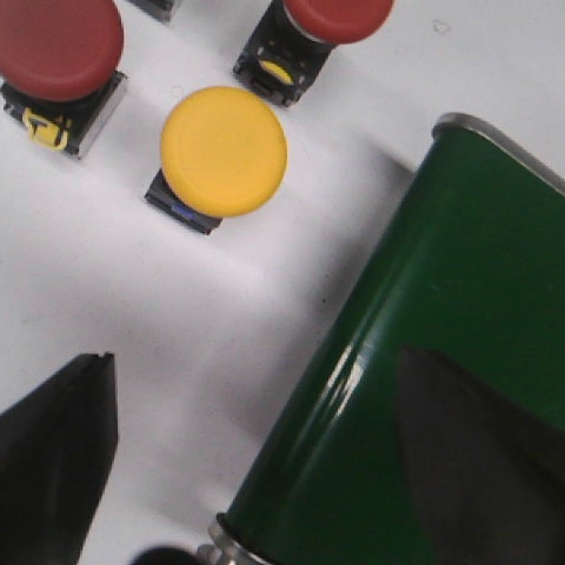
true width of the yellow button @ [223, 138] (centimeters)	3.7
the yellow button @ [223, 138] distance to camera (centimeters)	17.0
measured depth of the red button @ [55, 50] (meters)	0.159
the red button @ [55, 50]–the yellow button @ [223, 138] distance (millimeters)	51
